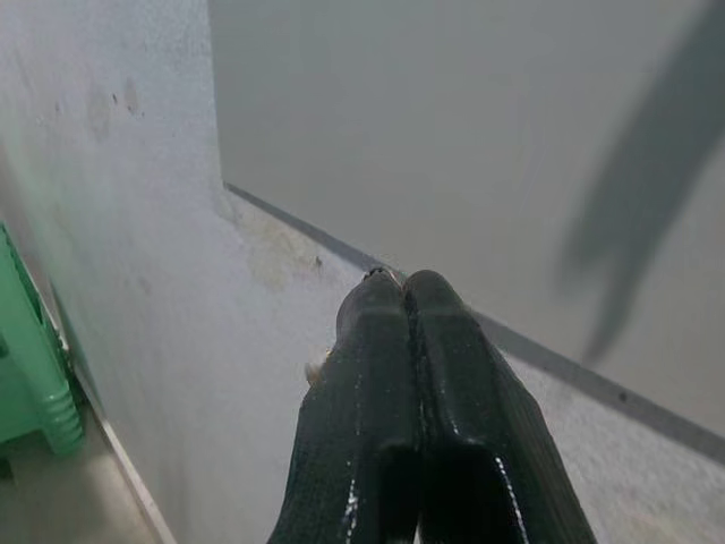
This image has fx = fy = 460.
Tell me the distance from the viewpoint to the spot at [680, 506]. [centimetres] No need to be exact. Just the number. 12
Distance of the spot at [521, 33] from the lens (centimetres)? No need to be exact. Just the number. 12
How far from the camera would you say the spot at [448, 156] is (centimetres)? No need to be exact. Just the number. 14
